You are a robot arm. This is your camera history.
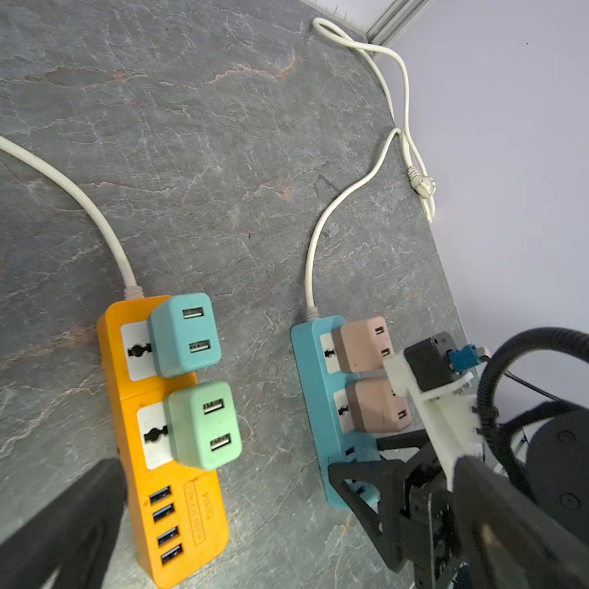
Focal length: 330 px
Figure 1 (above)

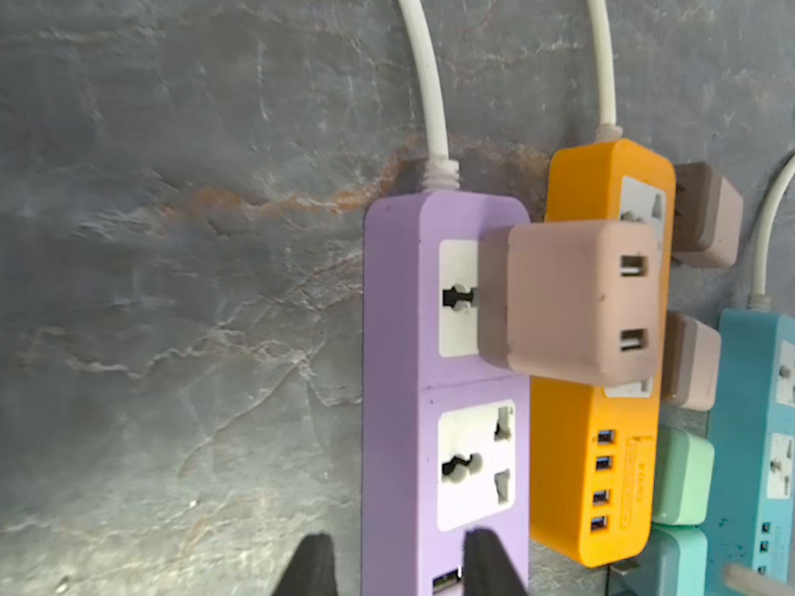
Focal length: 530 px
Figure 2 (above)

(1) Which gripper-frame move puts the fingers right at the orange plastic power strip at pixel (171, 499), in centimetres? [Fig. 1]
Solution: 6.5 centimeters left, 10.8 centimeters down and 6.5 centimeters forward
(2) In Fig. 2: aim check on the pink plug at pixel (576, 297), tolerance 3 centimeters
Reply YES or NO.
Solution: NO
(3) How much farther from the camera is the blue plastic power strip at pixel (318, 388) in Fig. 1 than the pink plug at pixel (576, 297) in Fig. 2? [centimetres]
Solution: 16.2 centimeters
